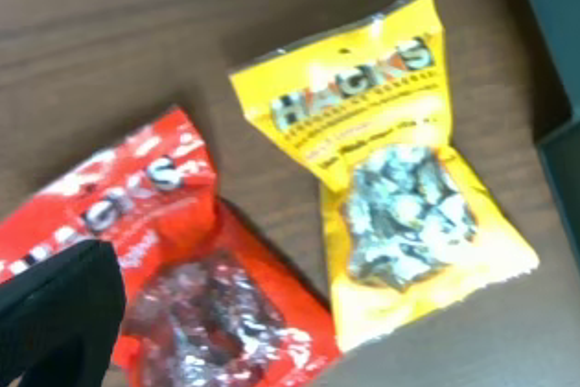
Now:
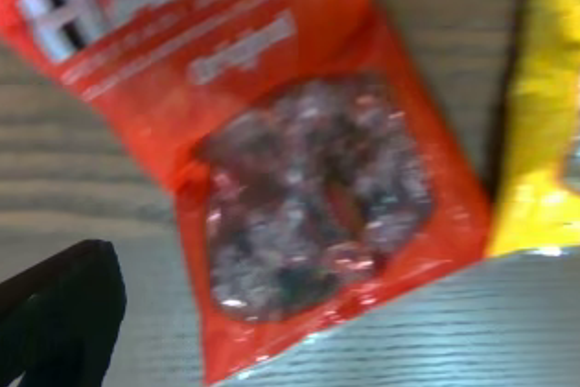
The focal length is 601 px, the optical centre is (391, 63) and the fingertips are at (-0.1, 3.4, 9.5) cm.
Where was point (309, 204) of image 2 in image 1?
[201, 345]
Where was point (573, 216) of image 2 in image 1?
[384, 304]
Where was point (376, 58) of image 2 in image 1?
[226, 239]
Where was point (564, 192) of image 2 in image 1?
[368, 290]
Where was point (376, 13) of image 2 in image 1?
[222, 213]
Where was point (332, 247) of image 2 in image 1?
[222, 370]
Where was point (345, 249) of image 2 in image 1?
[232, 369]
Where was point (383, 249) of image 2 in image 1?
[259, 362]
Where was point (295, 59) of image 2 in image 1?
[166, 255]
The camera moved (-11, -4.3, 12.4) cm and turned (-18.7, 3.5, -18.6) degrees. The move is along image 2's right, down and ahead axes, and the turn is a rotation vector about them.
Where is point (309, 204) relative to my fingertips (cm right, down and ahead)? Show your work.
Same point in image 1: (201, 345)
Lens distortion: small
Without the rotation = (201, 345) rotated by (18.7, -3.5, 18.6) degrees = (130, 63)
Parallax in x = 130 - 309 = -179 px
Pixels from centre = 130 - 391 = -261 px
Depth = (focal length * move right - pixels from centre * move ahead) / parallax = (601 * (-11) - (-261) * 12.4) / (-179) = (-6611 - (-3236.4)) / (-179) = -3374.6 / (-179) = 18.9 cm
Right of the camera = (x - centre x) * depth / focal length = (309 - 391) * 18.9 / 601 = -2.6 cm
Down from the camera = (y - centre y) * depth / focal length = (204 - 63) * 18.9 / 601 = 4.4 cm
From the fingertips = (right, down, depth) - fingertips = (-2.6, 4.4, 18.9) - (-0.1, 3.4, 9.5) = (-2.5, 1.0, 9.4) cm
Is that point where the fingertips would close? no
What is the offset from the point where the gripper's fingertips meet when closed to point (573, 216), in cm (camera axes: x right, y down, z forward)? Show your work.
Same point in image 1: (384, 304)
Lens distortion: small
Without the rotation = (384, 304) rotated by (18.7, -3.5, 18.6) degrees = (308, 81)
Parallax in x = 308 - 573 = -265 px
Pixels from centre = 308 - 391 = -83 px
Depth = (focal length * move right - pixels from centre * move ahead) / parallax = (601 * (-11) - (-83) * 12.4) / (-265) = (-6611 - (-1029.2)) / (-265) = -5581.8 / (-265) = 21.1 cm
Right of the camera = (x - centre x) * depth / focal length = (573 - 391) * 21.1 / 601 = 6.4 cm
Down from the camera = (y - centre y) * depth / focal length = (216 - 63) * 21.1 / 601 = 5.4 cm
From the fingertips = (right, down, depth) - fingertips = (6.4, 5.4, 21.1) - (-0.1, 3.4, 9.5) = (6.5, 2.0, 11.6) cm
Is that point where the fingertips would close? no
